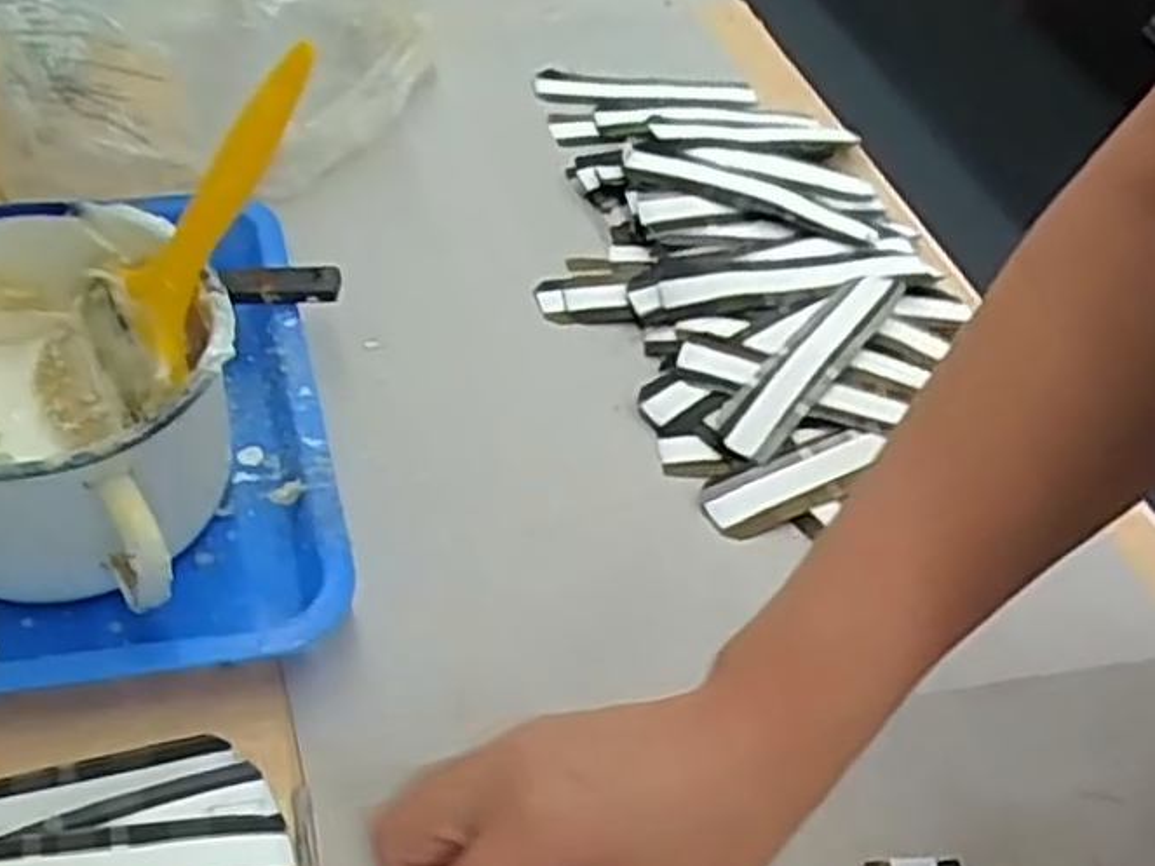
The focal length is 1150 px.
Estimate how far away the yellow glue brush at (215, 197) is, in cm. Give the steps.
Opposite edges: (309, 41), (167, 378)
Physical span across the line of sight ≈ 14.0 cm
Apparent span = √((309 - 167)² + (378 - 41)²) = 366 px
Distance = focal length × physical span / apparent span = 1150 × 14.0 / 366 = 44.0 cm
